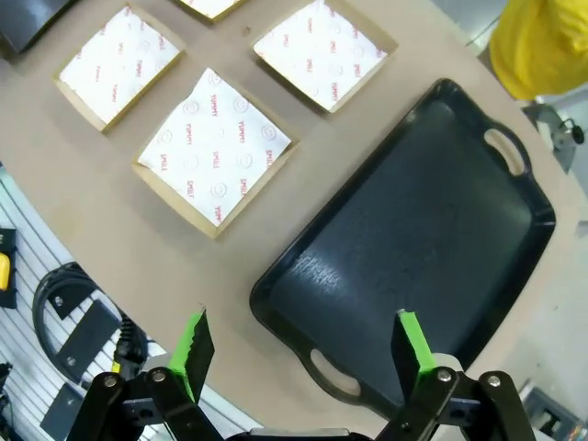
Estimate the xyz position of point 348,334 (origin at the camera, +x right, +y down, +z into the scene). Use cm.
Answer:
(6.4, 12.6, 37.9)

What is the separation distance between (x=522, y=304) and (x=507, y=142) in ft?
0.802

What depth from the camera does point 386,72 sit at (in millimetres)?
399

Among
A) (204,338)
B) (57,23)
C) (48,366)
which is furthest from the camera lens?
(48,366)

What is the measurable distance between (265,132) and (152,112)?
0.141m

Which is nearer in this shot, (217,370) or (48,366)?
(217,370)

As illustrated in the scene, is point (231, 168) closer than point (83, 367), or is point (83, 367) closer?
point (231, 168)

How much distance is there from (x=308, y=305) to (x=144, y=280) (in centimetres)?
19.2

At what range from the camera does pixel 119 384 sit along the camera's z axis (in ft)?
0.278

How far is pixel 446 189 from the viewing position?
398 millimetres

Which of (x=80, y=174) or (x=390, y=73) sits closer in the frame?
(x=80, y=174)

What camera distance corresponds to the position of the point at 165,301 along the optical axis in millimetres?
360

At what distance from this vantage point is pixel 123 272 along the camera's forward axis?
354mm

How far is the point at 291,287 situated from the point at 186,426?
302 mm

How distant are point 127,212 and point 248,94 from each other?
19.5cm

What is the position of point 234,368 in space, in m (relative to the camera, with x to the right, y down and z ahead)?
(-0.071, 0.167, 0.368)

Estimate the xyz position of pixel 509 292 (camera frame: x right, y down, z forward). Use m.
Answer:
(0.302, 0.091, 0.398)

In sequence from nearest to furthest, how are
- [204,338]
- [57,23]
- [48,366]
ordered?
1. [204,338]
2. [57,23]
3. [48,366]

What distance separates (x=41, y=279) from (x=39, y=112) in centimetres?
29.5

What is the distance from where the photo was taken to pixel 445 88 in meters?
0.390

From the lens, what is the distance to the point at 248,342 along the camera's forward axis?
0.371 metres

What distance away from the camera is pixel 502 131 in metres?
0.387

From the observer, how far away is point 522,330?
0.419 metres
